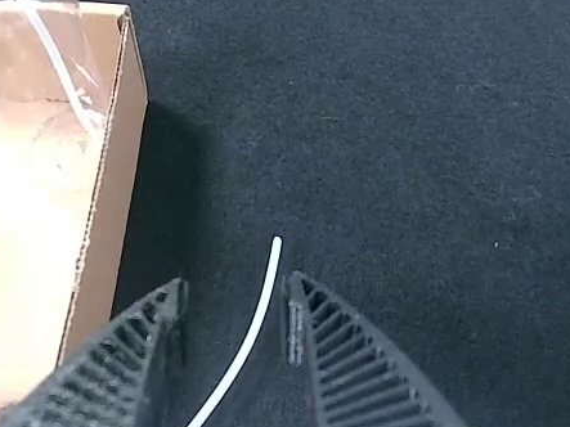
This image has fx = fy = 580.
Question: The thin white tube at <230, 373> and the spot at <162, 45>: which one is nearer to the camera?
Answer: thin white tube at <230, 373>

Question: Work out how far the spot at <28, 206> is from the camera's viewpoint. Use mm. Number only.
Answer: 224

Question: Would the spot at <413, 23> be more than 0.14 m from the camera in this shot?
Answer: yes

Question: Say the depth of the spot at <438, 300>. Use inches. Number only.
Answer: 8.3

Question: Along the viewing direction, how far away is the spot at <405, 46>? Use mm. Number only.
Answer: 265

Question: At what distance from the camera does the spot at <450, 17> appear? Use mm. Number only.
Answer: 274

